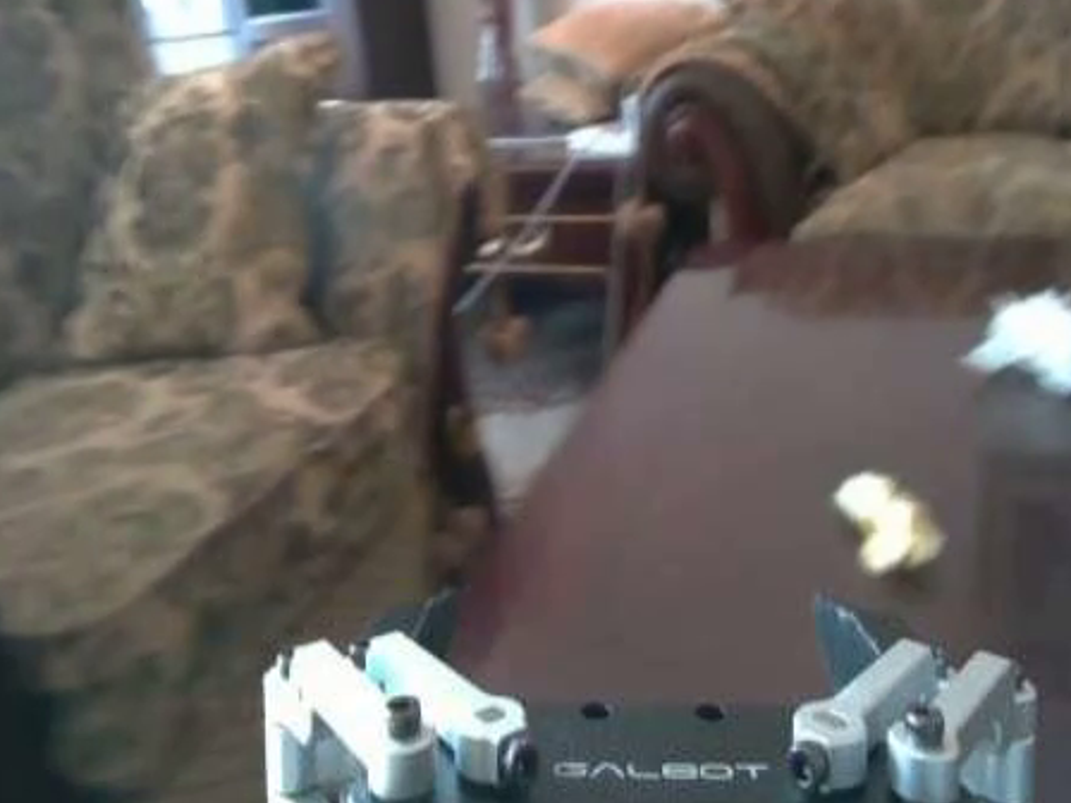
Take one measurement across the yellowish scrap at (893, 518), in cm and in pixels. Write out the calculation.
Actual size ≈ 4.6 cm
Opposite edges: (857, 533), (924, 506)
Size in pixels = √((924 − 857)² + (533 − 506)²) = 72 px
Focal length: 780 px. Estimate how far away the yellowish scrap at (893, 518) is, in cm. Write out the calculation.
Depth = focal length × actual size ÷ size in pixels = 780 × 4.6 ÷ 72 = 49.8 cm
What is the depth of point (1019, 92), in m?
1.730
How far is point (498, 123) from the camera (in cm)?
217.4
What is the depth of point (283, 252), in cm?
109.1
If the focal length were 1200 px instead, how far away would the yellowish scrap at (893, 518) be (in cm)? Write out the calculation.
Depth = focal length × actual size ÷ size in pixels = 1200 × 4.6 ÷ 72 = 76.7 cm
